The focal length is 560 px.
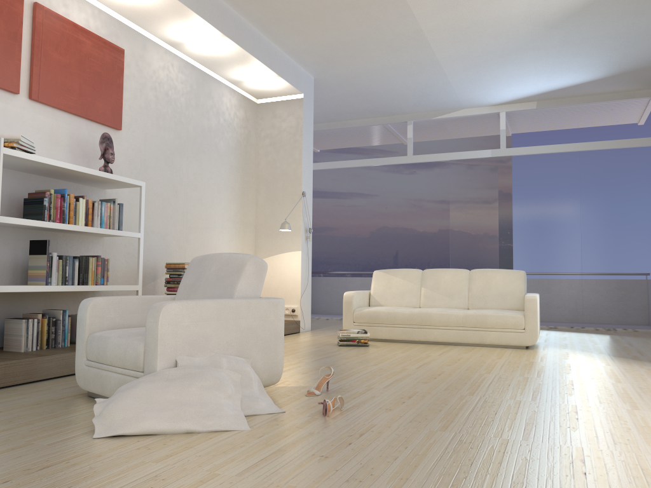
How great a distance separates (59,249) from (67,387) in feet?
5.32

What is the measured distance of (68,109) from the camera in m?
4.81

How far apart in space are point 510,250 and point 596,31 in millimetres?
3603

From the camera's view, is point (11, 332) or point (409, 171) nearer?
point (11, 332)

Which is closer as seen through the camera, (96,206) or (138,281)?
(96,206)

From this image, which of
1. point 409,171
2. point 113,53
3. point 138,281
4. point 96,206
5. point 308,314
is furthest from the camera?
point 409,171

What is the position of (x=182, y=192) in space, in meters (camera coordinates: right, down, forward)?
(-1.61, -0.58, 6.32)

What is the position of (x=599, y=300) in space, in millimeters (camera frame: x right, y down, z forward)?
(4115, 855, 8476)

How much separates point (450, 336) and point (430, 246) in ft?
30.3

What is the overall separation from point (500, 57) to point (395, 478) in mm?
6494

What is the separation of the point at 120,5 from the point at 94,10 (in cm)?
24

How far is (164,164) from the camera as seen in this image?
238 inches

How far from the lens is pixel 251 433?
2.53 m

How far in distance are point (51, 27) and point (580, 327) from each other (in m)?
7.85

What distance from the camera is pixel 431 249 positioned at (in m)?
15.3

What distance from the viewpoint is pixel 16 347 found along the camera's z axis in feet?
13.1

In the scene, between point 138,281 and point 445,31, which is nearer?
point 138,281

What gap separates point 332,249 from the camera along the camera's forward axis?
14.4m

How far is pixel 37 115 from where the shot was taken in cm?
457

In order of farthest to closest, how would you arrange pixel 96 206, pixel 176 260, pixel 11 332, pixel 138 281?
pixel 176 260 → pixel 138 281 → pixel 96 206 → pixel 11 332

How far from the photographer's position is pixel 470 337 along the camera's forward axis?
608 centimetres

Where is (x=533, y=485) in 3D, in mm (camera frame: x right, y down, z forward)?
(706, 818, 1913)

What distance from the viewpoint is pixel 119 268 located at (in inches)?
212
